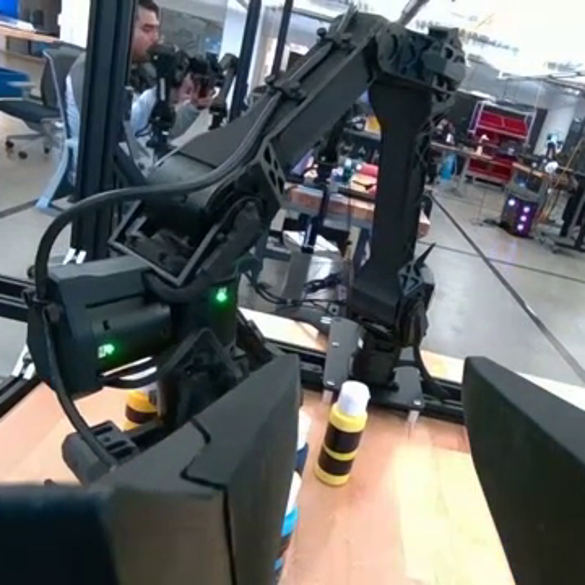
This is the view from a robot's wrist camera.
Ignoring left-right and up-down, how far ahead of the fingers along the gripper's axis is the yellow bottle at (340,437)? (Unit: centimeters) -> 30.9
